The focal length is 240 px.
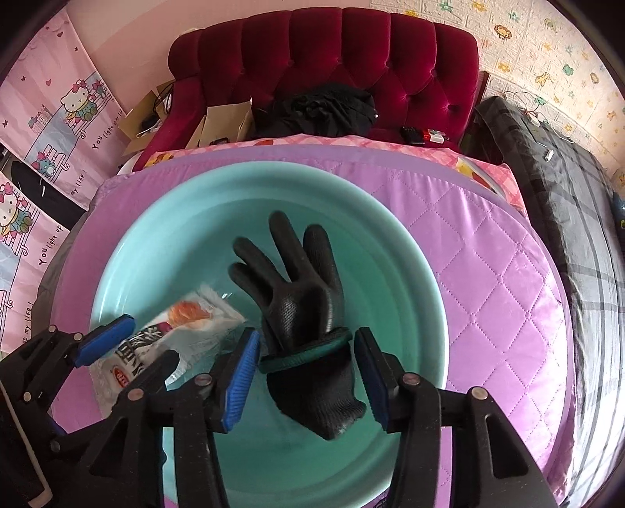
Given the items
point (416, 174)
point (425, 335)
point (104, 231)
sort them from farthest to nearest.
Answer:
point (104, 231) > point (416, 174) > point (425, 335)

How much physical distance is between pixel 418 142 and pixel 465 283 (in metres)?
0.772

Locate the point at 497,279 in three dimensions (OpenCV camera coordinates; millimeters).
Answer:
(209, 9, 205)

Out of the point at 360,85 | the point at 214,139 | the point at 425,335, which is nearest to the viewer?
the point at 425,335

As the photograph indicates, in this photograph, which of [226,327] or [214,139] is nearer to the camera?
[226,327]

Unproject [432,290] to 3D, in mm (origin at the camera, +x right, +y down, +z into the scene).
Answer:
(72, 11, 126)

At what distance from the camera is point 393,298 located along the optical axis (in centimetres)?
14.8

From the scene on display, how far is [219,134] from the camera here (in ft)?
2.547

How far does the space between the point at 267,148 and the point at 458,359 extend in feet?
1.150

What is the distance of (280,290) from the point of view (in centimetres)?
13.7

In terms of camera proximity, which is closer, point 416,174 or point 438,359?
point 438,359

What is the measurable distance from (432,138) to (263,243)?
2.955ft

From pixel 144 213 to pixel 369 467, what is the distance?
0.254 metres

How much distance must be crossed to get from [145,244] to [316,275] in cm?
15.7

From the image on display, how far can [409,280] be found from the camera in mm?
137

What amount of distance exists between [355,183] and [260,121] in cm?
68.7

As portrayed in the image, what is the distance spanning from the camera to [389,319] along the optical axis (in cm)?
15.3

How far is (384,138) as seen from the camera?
783 millimetres

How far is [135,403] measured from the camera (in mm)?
56

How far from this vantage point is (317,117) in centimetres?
64.3

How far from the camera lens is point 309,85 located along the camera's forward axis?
2.278 ft

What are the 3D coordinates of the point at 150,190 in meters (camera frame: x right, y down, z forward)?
(-0.247, -0.127, 0.302)

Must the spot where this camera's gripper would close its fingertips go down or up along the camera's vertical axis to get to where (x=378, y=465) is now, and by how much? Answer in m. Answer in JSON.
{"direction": "down", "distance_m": 0.076}

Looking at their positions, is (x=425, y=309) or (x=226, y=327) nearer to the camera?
(x=425, y=309)

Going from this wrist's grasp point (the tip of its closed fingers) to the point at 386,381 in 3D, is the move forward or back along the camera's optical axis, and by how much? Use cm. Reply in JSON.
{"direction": "back", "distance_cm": 5.2}

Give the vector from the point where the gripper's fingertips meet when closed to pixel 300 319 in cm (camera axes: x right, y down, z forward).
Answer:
(-0.6, -1.0, 0.3)

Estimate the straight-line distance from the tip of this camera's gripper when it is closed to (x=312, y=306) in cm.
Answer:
1.7
